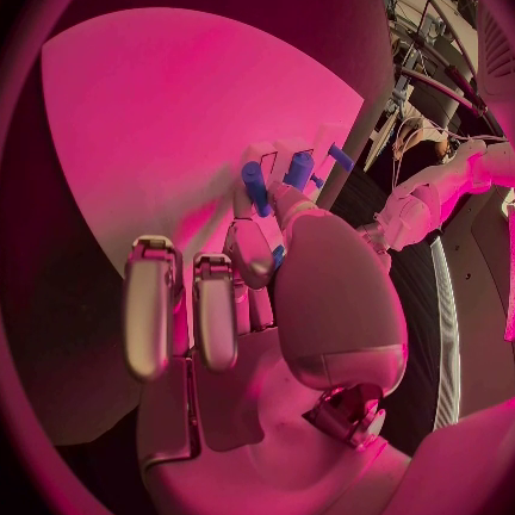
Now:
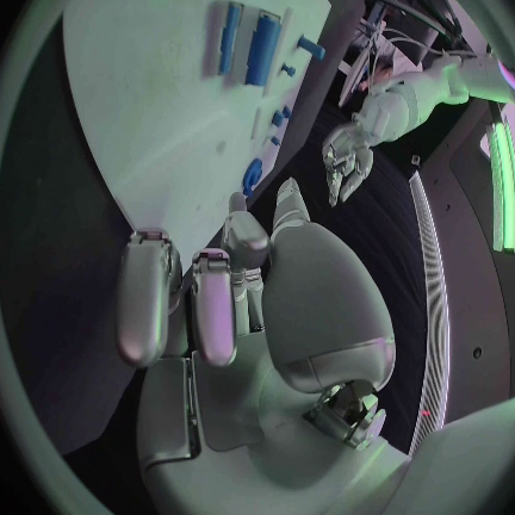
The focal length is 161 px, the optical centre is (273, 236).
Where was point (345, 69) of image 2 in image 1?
[372, 136]
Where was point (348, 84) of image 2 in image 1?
[374, 149]
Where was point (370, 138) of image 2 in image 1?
[389, 245]
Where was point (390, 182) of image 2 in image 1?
[411, 250]
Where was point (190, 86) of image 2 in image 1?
[221, 227]
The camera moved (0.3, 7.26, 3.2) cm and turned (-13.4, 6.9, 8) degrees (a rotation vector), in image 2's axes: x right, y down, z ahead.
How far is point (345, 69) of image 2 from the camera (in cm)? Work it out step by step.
Match in image 1: (372, 136)
Lens distortion: too large to triangulate
Depth by eye ≈ 101.0 cm
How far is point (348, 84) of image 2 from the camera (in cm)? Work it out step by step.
Match in image 1: (374, 149)
Lens distortion: too large to triangulate
Depth by eye ≈ 115.3 cm
